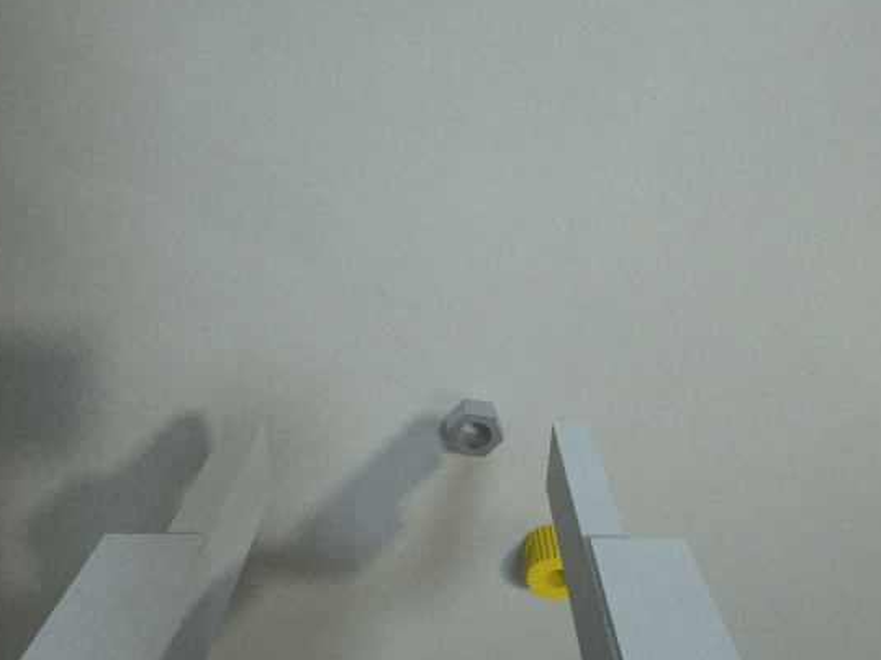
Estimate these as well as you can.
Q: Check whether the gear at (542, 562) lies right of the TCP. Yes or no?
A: Yes
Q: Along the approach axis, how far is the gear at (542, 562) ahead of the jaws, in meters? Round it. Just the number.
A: 0.05
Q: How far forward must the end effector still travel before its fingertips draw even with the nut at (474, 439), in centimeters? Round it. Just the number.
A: 6
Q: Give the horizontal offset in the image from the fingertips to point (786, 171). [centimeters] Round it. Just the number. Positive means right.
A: +12
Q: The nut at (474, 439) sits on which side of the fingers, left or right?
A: right
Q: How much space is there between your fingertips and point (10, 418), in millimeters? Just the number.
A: 179
